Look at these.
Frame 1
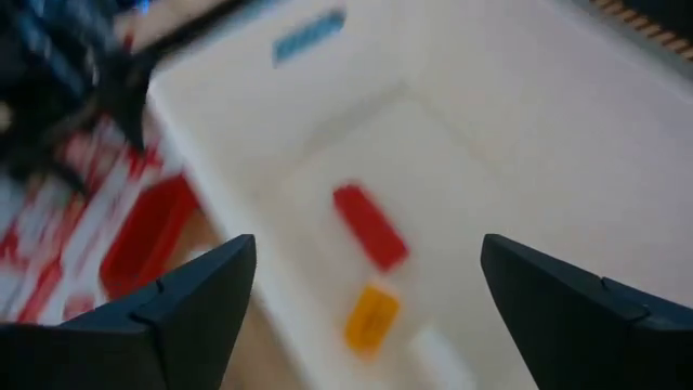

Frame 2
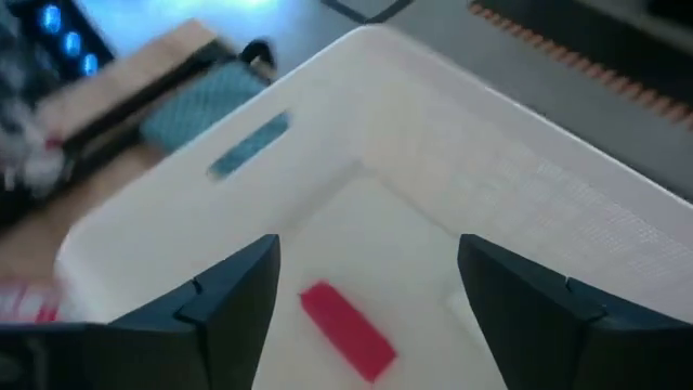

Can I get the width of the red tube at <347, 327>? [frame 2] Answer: 4.3 centimeters
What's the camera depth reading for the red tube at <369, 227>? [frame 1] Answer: 40.5 centimeters
